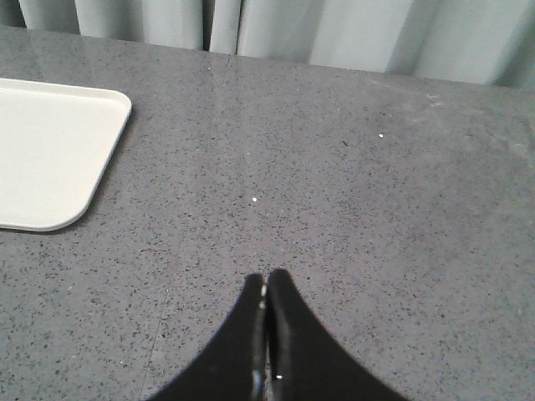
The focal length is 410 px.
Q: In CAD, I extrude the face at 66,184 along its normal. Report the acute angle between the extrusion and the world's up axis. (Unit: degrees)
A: 1°.
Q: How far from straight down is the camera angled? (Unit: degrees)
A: 43°.
